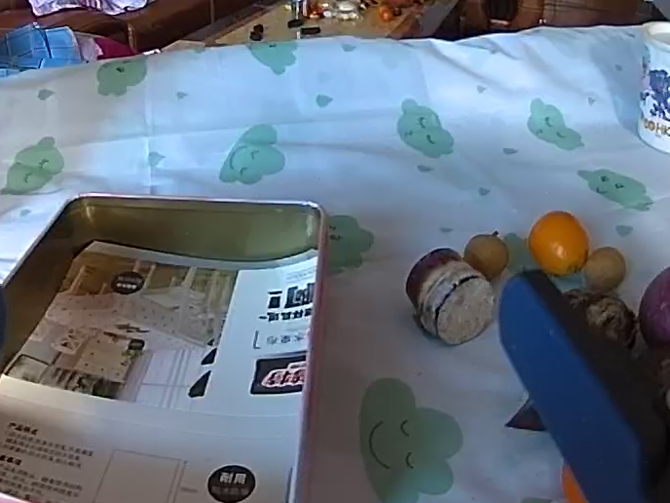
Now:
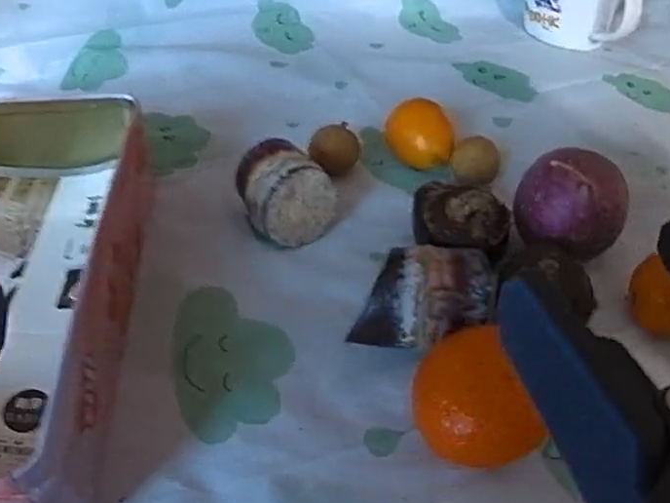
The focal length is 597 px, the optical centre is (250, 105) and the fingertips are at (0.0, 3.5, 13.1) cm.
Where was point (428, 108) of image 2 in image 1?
[566, 221]
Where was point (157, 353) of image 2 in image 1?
[345, 435]
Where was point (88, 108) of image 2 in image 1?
[272, 211]
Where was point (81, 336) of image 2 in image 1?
[308, 425]
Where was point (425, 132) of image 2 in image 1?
[563, 242]
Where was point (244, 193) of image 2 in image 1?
[416, 297]
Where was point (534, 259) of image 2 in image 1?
[658, 360]
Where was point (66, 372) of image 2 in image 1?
[303, 457]
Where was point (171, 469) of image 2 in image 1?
out of view
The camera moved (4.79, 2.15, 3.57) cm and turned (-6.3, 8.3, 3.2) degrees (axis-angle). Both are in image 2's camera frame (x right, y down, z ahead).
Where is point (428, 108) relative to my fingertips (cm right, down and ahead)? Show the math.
In image 1: (566, 221)
Lens distortion: too large to triangulate
Depth ≈ 29.4 cm
Right of the camera ≈ 9.0 cm
Down from the camera ≈ 0.2 cm
Offset = (right, down, depth) − fingertips = (9.0, 0.2, 29.4) − (0.0, 3.5, 13.1) = (9.0, -3.3, 16.3) cm
Between the fingers? no
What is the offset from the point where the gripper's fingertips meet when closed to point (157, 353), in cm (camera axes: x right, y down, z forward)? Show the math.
In image 1: (345, 435)
Lens distortion: too large to triangulate
Depth ≈ 20.5 cm
Right of the camera ≈ -3.4 cm
Down from the camera ≈ 9.1 cm
Offset = (right, down, depth) − fingertips = (-3.4, 9.1, 20.5) − (0.0, 3.5, 13.1) = (-3.4, 5.6, 7.4) cm
Between the fingers? no
